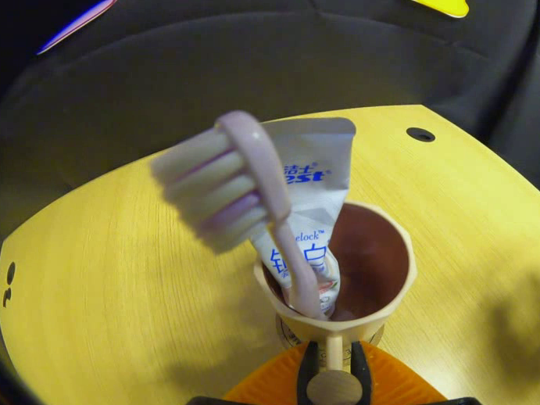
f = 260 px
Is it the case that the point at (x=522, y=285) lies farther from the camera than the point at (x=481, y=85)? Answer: No.
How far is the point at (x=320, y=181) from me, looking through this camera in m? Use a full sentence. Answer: The point at (x=320, y=181) has a depth from the camera of 0.102 m.
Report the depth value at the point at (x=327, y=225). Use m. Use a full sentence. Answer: The point at (x=327, y=225) appears at a camera distance of 0.110 m.
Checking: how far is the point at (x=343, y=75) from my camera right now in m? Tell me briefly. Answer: The depth at the point at (x=343, y=75) is 0.351 m.
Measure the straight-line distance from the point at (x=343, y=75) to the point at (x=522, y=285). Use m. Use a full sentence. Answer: The distance of the point at (x=343, y=75) from the point at (x=522, y=285) is about 0.419 m.
